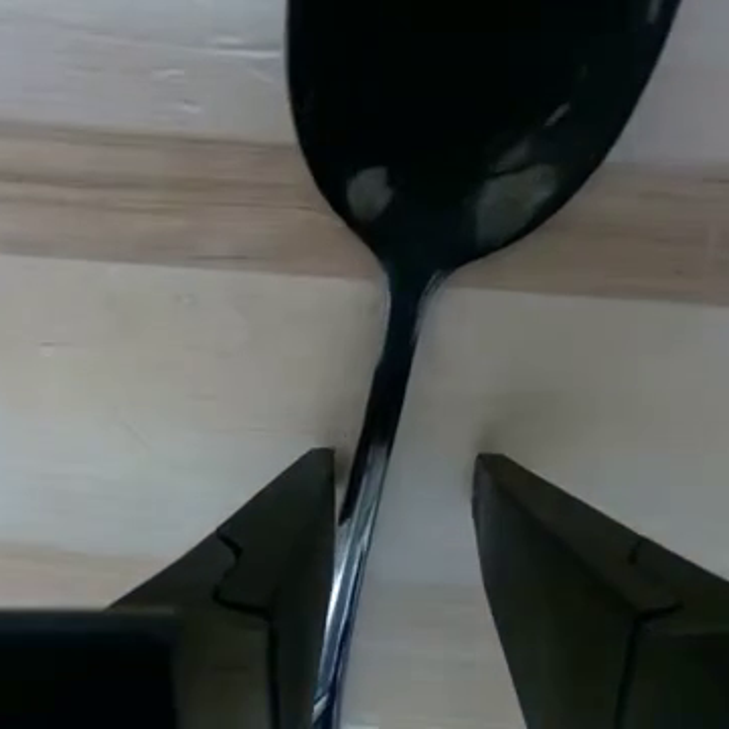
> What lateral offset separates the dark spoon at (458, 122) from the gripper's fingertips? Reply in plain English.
4 millimetres to the right to line up with the dark spoon at (458, 122).
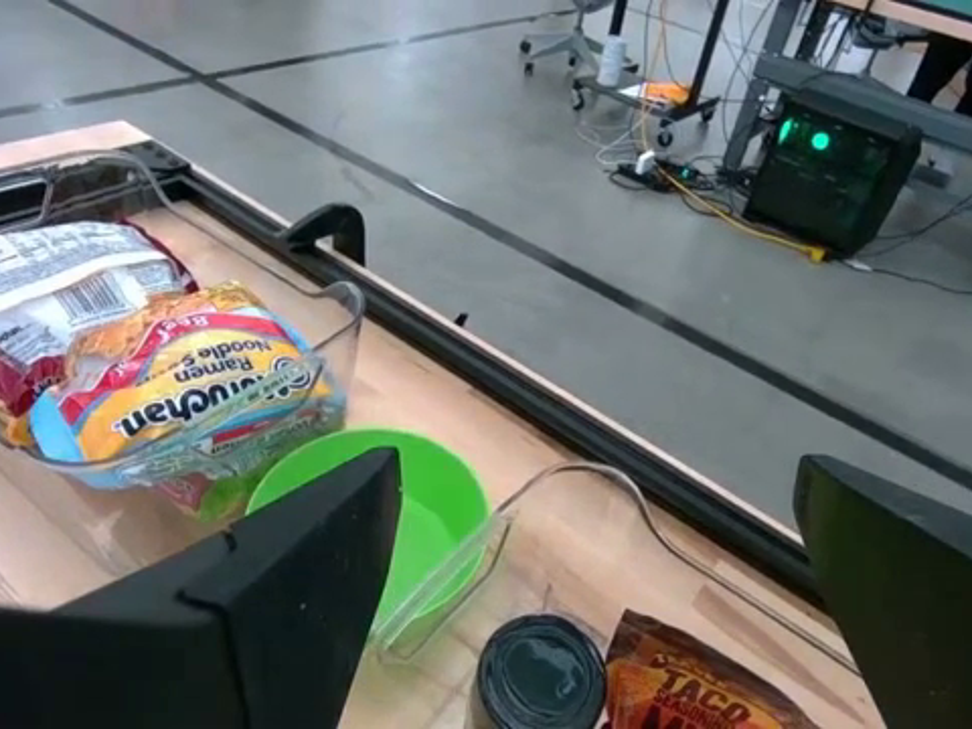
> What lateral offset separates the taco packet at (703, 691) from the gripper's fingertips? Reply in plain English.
50 millimetres to the right to line up with the taco packet at (703, 691).
